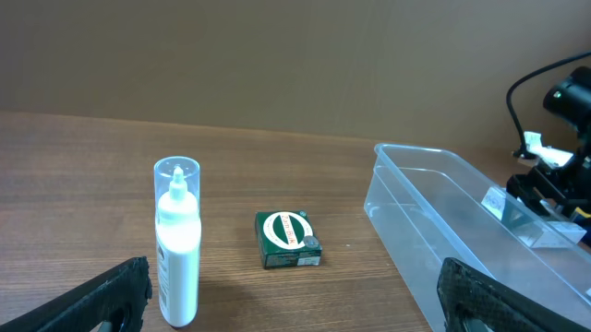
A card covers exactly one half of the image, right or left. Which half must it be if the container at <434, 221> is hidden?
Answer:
Right.
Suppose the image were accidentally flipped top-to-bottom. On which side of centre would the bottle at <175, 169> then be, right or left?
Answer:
Left.
